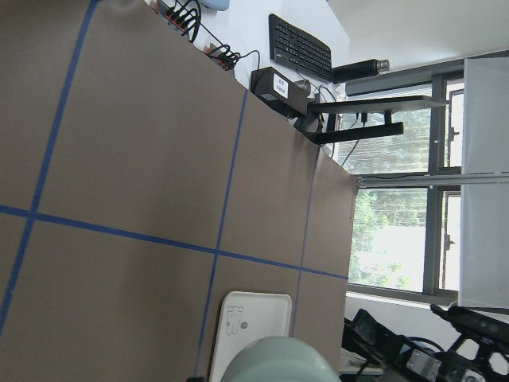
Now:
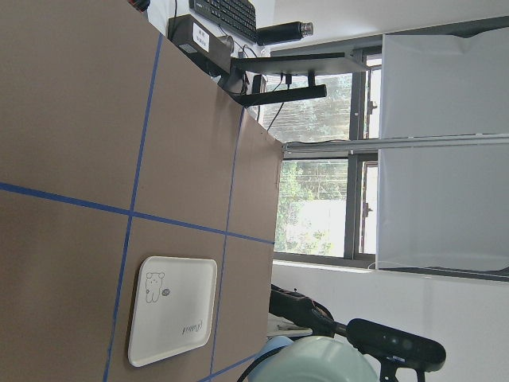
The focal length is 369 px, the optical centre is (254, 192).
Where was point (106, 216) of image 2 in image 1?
[196, 255]
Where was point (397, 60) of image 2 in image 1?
[481, 85]
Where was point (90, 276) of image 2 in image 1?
[181, 309]
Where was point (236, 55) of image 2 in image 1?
[312, 96]
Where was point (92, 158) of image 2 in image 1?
[187, 205]
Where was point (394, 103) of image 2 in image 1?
[478, 130]
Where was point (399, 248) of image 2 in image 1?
[486, 287]
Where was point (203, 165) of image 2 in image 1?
[280, 205]
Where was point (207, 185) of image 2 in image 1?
[283, 223]
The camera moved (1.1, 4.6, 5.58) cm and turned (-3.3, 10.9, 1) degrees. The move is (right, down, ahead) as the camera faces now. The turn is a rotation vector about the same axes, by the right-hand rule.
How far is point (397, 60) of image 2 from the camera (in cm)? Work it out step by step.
In image 1: (481, 85)
Lens distortion: small
Without the rotation = (481, 85) rotated by (3.3, -10.9, -1) degrees = (395, 69)
Disparity in y = 69 - 60 = 9 px, too small to triangulate
Estimated depth ≈ 274.1 cm
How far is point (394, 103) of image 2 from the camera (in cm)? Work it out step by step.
In image 1: (478, 130)
Lens distortion: small
Without the rotation = (478, 130) rotated by (3.3, -10.9, -1) degrees = (392, 111)
Disparity in y = 111 - 103 = 8 px, too small to triangulate
Estimated depth ≈ 269.3 cm
